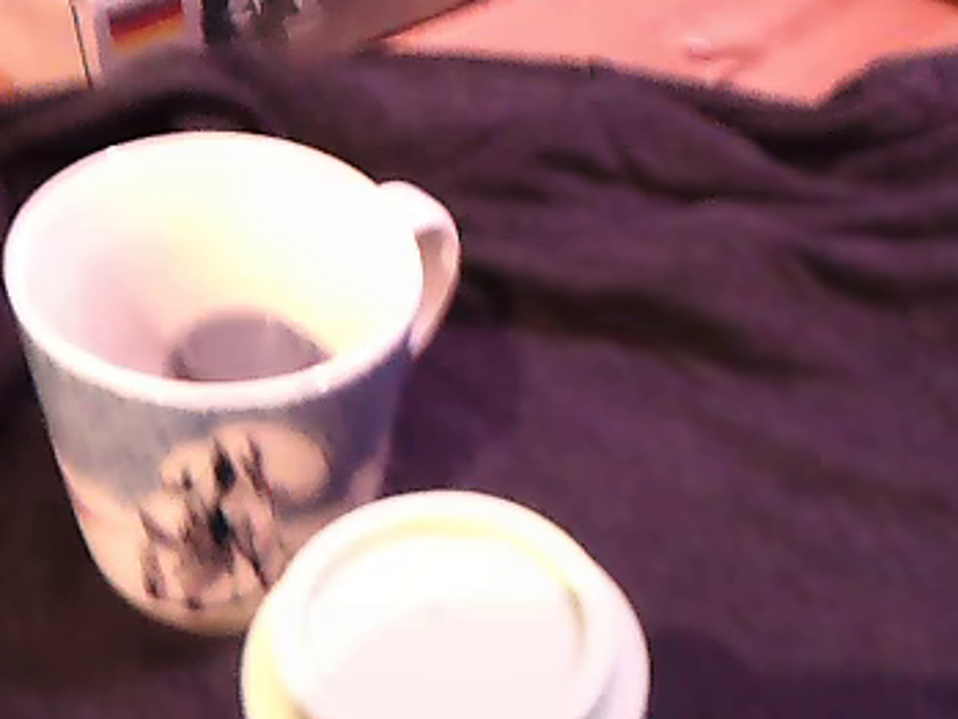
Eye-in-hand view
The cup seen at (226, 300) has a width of 8.1 centimeters.
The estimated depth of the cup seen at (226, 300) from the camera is 28.5 centimeters.
